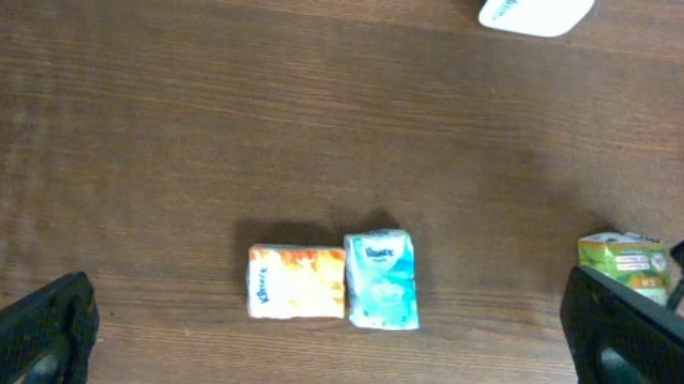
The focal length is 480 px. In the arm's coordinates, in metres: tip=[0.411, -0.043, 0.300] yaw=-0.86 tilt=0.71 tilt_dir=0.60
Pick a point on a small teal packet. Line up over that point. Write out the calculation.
Small teal packet: at (379, 250)
Going straight down, the gripper lands at: (296, 261)
Gap right in the picture ≈ 0.063 m
Gap up in the picture ≈ 0.009 m
Picture right, in the arm's axes = (cos(yaw), sin(yaw)) = (cos(-0.86), sin(-0.86)) = (0.652, -0.758)
Picture up, in the arm's axes = (-sin(yaw), cos(yaw)) = (0.758, 0.652)
Move = gap right · picture right + gap up · picture up = 0.063 · (0.652, -0.758) + 0.009 · (0.758, 0.652) = (0.048, -0.042) m
Goal = tip + move = (0.411, -0.043) + (0.048, -0.042) = (0.459, -0.085) m
Length of the move = √(0.048² + (-0.042)²) = 0.064 m
Lined up to begin with (within 0.02 m)? 0.064 ≥ 0.02, so no
